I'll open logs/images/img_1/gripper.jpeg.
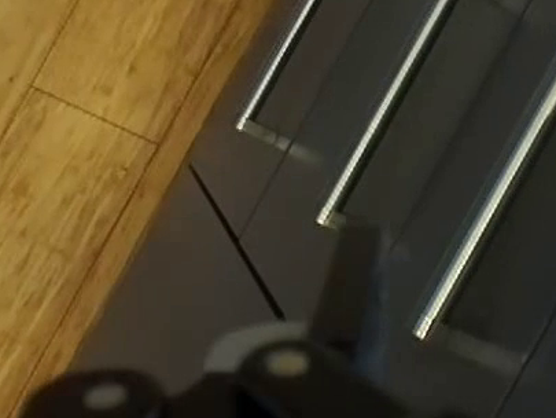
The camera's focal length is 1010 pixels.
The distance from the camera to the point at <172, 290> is 86.1 cm.
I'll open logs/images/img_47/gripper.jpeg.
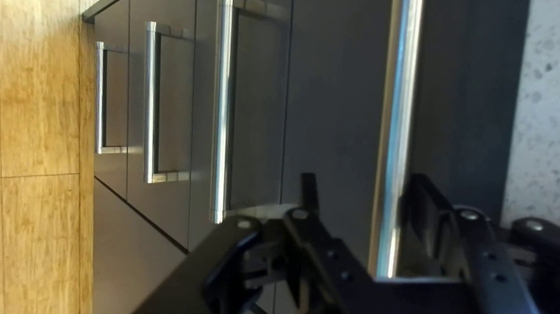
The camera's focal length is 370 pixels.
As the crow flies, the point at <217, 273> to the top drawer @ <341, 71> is 15.8 cm.
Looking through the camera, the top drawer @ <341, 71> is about 21.9 cm away.
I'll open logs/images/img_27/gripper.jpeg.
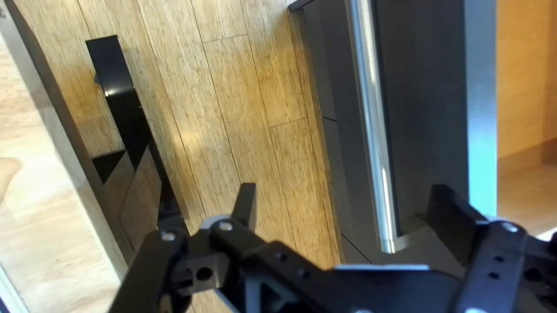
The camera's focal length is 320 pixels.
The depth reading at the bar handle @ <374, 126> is 20.4 cm.
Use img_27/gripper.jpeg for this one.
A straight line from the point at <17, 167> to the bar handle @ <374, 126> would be 24.5 cm long.
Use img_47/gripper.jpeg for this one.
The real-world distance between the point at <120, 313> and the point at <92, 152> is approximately 39.2 cm.
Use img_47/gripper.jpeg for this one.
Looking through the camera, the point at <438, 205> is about 13.1 cm away.
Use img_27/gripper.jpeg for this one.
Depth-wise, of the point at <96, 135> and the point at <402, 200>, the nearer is the point at <402, 200>.
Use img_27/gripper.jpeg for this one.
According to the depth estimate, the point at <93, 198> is 25.6 cm from the camera.
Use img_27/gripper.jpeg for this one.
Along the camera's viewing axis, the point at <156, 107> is 92.2 cm out.
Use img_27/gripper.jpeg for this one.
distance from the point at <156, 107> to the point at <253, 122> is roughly 28.9 cm
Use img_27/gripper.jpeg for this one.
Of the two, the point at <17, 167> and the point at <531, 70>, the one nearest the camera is the point at <17, 167>.
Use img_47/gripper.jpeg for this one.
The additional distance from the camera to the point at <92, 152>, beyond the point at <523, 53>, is 72.0 cm.
